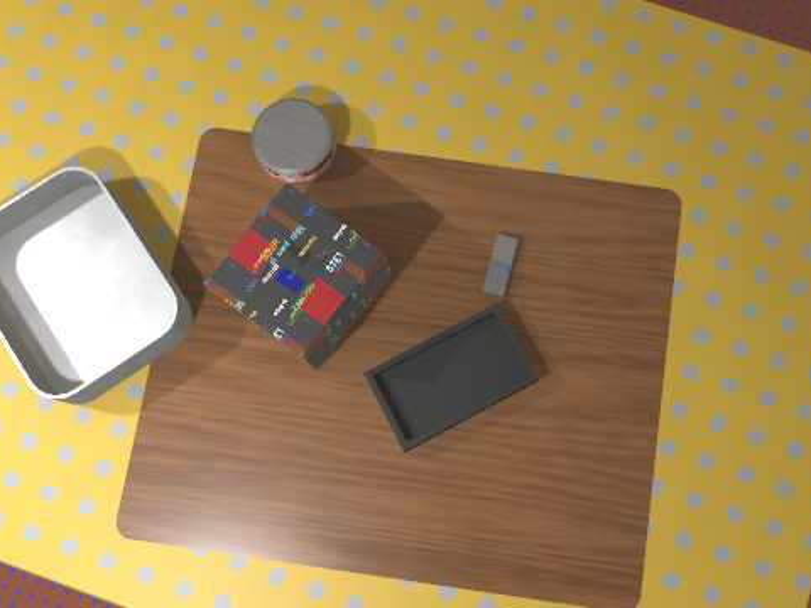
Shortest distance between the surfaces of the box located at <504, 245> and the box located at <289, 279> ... 10cm
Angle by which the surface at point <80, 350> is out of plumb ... 90°
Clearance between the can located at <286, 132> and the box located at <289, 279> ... 3cm
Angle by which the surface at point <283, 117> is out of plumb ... 90°
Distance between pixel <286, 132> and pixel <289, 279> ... 18cm
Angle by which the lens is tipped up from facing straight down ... 13°
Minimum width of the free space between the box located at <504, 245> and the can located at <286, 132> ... 20cm
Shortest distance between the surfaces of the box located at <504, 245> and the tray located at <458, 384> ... 1cm
